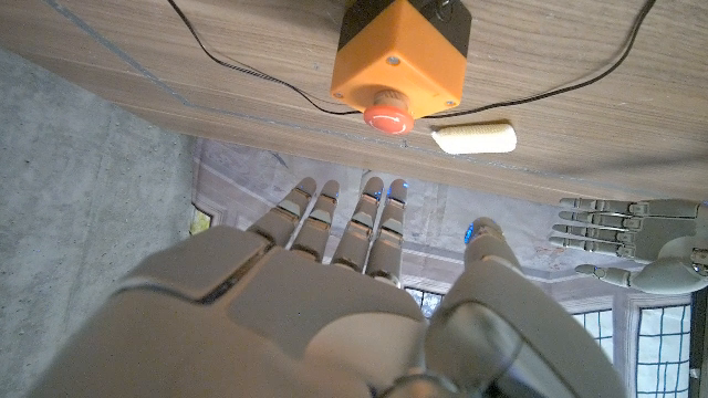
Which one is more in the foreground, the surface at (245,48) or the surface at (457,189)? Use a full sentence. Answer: Comparing the surface at (245,48) and the surface at (457,189), the smaller distance from the camera belongs to the surface at (245,48).
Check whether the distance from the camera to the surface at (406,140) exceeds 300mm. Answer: Yes.
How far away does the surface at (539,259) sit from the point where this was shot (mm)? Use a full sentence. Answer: The image puts the surface at (539,259) at a depth of 768mm.
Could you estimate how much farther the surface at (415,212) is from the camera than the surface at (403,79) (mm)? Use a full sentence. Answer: Along the optical axis, the surface at (415,212) is offset behind the surface at (403,79) by 585mm.
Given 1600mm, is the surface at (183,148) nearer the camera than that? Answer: Yes.
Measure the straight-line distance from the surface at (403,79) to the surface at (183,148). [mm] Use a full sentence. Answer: Measured point to point, the surface at (403,79) and the surface at (183,148) are 882mm apart.
